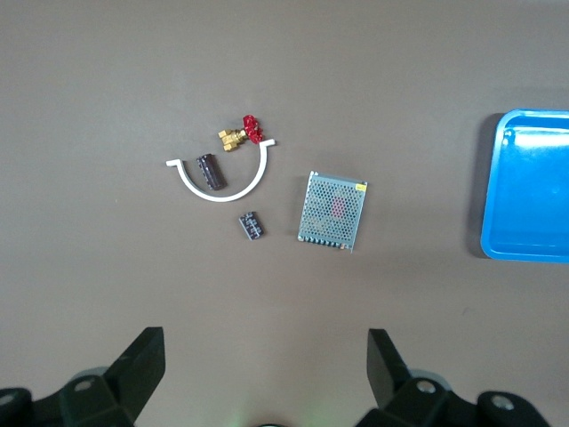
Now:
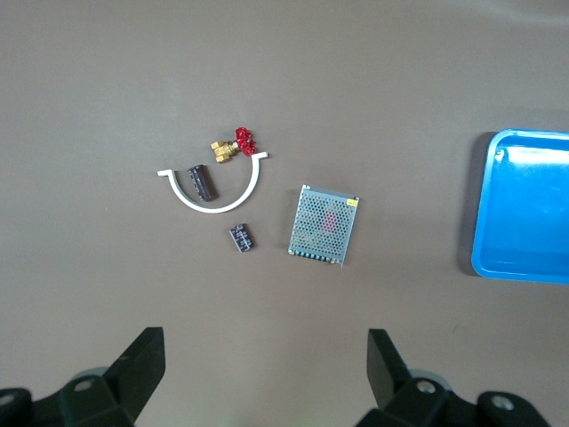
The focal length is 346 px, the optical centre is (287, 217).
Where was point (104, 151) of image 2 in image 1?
[112, 143]
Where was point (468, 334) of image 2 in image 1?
[478, 316]
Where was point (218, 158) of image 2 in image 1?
[226, 147]
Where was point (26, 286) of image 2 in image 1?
[39, 279]
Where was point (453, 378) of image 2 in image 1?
[464, 360]
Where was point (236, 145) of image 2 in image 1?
[243, 133]
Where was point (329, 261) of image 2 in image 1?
[339, 246]
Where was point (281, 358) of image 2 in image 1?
[293, 344]
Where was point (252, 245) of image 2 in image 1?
[261, 233]
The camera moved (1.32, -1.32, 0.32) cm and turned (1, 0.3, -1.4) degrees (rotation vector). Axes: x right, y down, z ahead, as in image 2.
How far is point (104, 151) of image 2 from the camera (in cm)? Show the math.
In image 1: (112, 143)
Lens distortion: small
With the camera's turn undone = (112, 143) rotated by (-1, -0.3, 1.4) degrees = (112, 145)
Disparity in x = 112 - 104 = 8 px, too small to triangulate
Depth by eye: about 63.4 cm
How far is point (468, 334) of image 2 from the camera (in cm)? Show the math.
In image 1: (478, 316)
Lens distortion: small
With the camera's turn undone = (478, 316) rotated by (-1, -0.3, 1.4) degrees = (474, 327)
Disparity in y = 327 - 334 = -7 px, too small to triangulate
Depth by eye: about 66.3 cm
